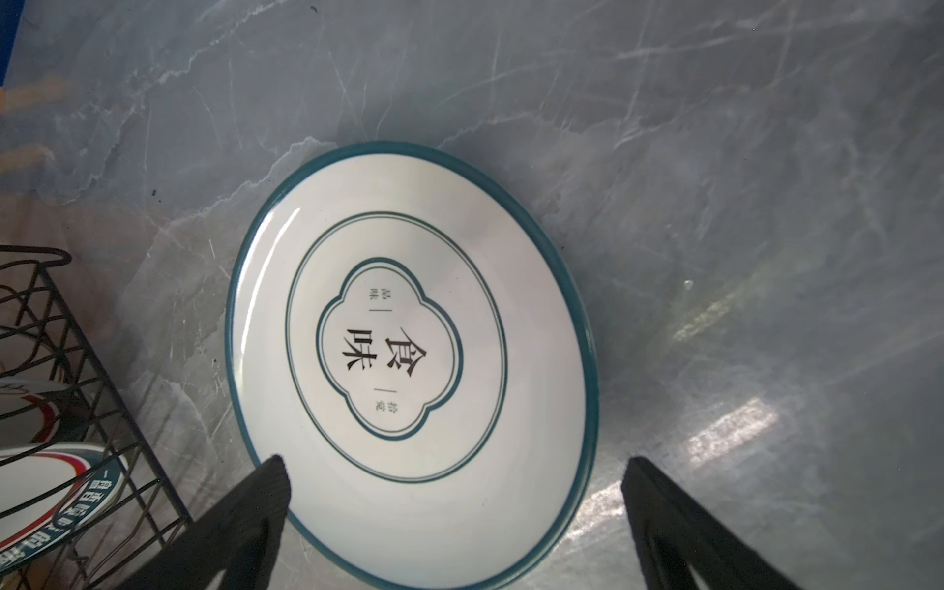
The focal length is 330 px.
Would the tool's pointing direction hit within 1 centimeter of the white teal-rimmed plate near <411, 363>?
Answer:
no
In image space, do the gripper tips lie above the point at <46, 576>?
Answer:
yes
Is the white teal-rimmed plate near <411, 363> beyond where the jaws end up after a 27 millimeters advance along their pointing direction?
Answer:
yes
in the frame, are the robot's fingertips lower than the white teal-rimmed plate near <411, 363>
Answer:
yes
